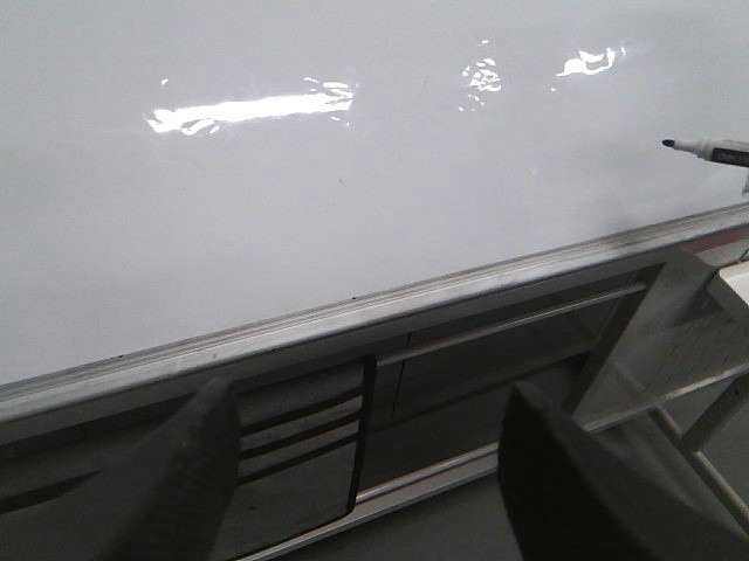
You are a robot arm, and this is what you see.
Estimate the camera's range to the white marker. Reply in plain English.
Seen from the camera, the white marker lies at a depth of 0.341 m.
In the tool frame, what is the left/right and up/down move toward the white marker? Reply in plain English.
Depth aside, aligning with the white marker needs a move of 0.213 m to the right and 0.010 m up.
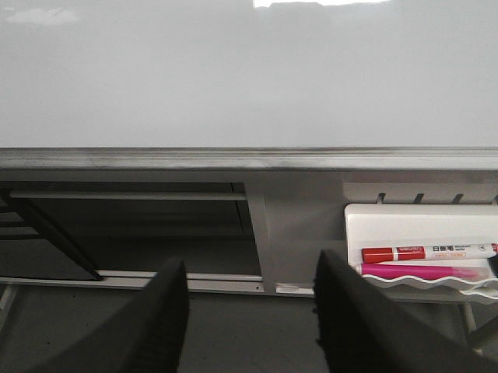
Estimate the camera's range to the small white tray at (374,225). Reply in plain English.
Seen from the camera, the small white tray lies at a depth of 0.428 m.
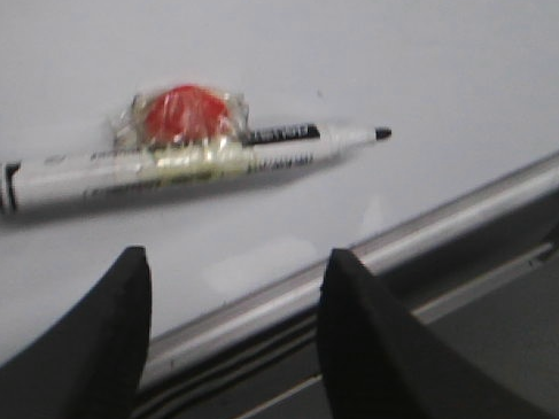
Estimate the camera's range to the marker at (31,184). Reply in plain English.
Seen from the camera, the marker lies at a depth of 0.174 m.
